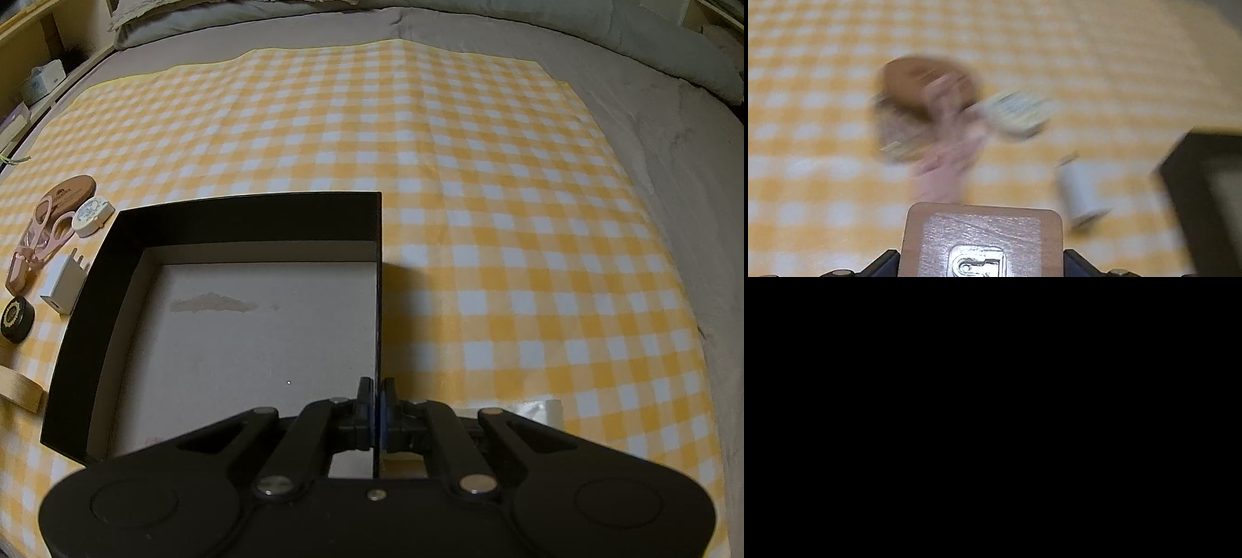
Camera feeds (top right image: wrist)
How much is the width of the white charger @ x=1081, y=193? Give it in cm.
Roughly 2.9 centimetres.
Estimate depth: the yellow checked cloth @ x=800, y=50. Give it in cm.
Roughly 31.7 centimetres.
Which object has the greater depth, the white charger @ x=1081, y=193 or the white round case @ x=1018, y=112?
The white round case.
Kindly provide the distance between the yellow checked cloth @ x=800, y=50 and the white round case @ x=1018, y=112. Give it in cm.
Roughly 24.8 centimetres.
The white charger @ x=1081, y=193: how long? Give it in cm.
Roughly 5.4 centimetres.
